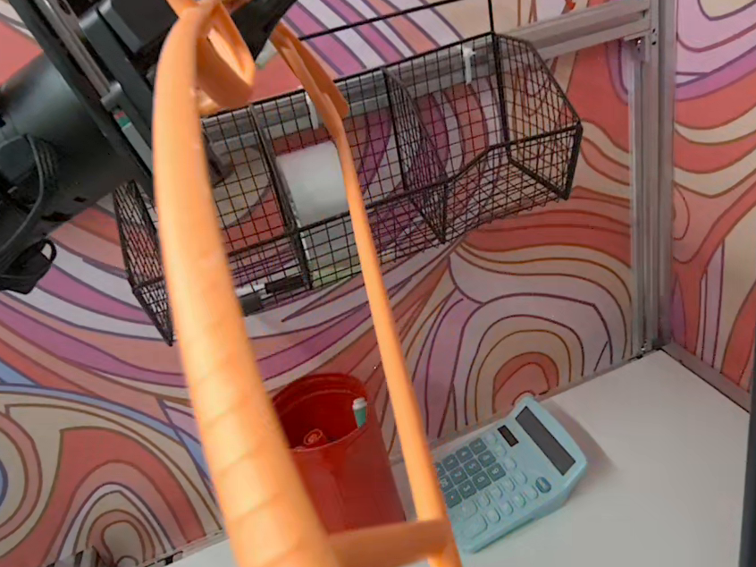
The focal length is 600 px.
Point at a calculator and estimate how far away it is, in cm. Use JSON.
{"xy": [508, 476], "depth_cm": 60.7}
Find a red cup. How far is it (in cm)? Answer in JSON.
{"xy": [336, 450], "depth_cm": 49.6}
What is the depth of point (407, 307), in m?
0.690
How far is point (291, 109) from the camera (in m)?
0.533
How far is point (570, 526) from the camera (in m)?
0.571
